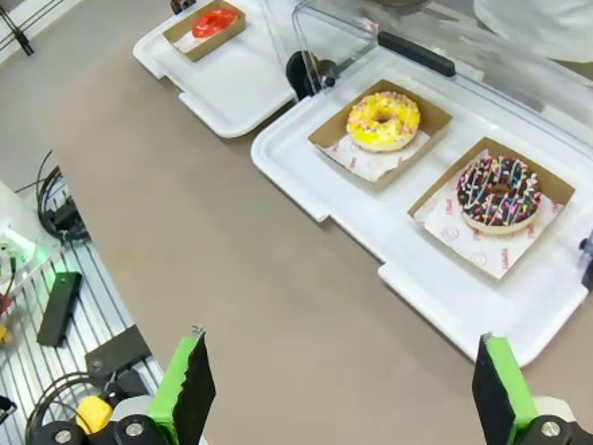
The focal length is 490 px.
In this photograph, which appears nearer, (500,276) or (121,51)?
(500,276)

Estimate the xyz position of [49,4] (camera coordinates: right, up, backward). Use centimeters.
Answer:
(-214.7, 184.3, -352.3)

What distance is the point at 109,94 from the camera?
917 millimetres

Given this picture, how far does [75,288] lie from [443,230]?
0.677m

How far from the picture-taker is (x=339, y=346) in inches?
19.59

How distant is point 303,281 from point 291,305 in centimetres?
3.2

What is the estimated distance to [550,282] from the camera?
17.53 inches

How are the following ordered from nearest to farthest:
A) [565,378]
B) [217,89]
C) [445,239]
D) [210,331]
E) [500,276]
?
1. [565,378]
2. [500,276]
3. [445,239]
4. [210,331]
5. [217,89]

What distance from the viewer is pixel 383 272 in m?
0.498

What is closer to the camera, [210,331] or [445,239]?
[445,239]

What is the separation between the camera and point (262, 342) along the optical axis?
0.526 m

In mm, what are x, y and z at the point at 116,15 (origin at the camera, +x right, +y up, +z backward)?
(-1343, 1512, -3207)

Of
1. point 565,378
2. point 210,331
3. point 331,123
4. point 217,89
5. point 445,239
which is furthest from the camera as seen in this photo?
point 217,89

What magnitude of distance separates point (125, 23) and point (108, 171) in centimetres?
277.7

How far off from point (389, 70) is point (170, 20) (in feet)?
1.766

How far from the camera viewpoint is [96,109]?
90.6 cm

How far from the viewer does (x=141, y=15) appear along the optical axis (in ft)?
9.990

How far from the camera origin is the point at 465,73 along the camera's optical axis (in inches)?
15.25

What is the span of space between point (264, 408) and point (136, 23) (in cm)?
314.0

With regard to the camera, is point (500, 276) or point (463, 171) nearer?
point (500, 276)

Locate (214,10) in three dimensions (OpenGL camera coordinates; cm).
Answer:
(-16.4, 41.6, -88.8)

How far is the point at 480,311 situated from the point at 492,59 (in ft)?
0.794

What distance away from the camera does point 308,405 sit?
0.471 metres
